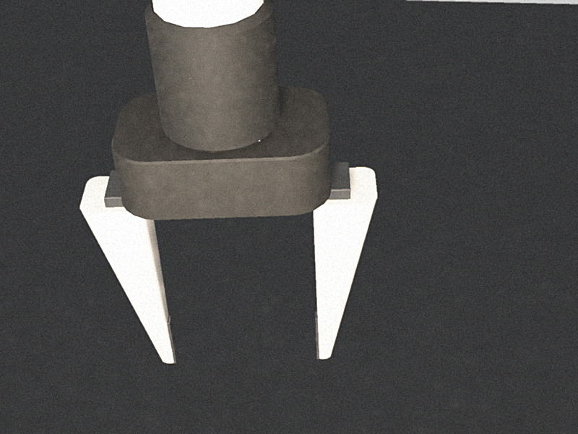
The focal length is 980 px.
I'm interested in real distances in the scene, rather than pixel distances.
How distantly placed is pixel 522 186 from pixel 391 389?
1.050m

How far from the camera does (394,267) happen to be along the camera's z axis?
2553 mm

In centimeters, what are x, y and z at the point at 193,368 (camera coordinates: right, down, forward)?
(-21.4, 33.8, 219.3)

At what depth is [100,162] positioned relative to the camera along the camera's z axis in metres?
3.105

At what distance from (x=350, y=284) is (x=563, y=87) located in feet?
10.866

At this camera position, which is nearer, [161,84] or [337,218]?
[161,84]

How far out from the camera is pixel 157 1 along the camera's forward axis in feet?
1.288

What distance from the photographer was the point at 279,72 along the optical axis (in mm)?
3773

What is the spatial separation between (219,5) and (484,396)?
6.026 feet

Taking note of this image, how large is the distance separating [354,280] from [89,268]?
0.689 meters

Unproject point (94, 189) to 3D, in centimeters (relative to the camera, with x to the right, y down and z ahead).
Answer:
(-9.3, -1.3, 47.0)

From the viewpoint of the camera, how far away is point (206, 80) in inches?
15.64

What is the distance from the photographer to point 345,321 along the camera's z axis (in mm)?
2344

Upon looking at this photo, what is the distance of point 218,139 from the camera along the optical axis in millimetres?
415

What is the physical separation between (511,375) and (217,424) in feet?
2.149

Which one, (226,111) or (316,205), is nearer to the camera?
(226,111)

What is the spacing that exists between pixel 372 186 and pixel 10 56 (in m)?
3.740

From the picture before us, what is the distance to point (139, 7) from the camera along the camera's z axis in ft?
14.776

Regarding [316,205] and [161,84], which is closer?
[161,84]

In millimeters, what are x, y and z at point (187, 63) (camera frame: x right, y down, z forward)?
(-41, -62, 394)

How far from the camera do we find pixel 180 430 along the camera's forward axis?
2015mm
